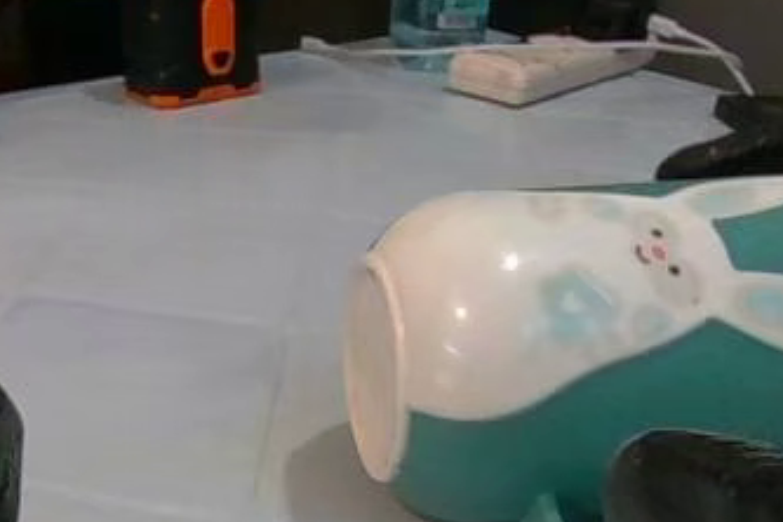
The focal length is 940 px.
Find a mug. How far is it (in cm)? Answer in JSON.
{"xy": [527, 330], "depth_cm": 19.5}
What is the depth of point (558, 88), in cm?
62.0
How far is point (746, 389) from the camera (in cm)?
19.9
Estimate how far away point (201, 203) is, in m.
0.435
